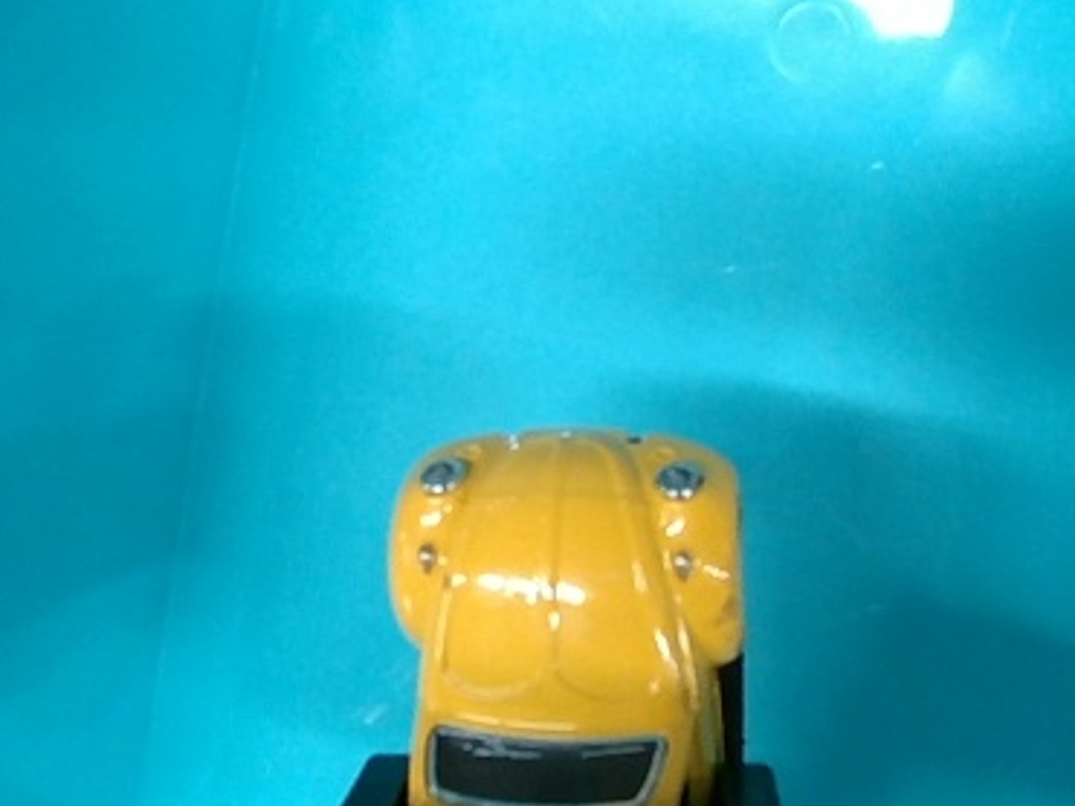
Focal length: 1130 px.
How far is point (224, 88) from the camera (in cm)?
22.6
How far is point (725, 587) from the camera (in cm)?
14.3
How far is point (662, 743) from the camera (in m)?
0.14
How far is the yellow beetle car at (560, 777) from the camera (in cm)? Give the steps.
Real size ≈ 3.8 cm
Endpoints: (410, 784), (711, 771)
Size in pixels = √((711 - 410)² + (784 - 771)²) = 301 px
Distance = focal length × real size / size in pixels = 1130 × 3.8 / 301 = 14.3 cm
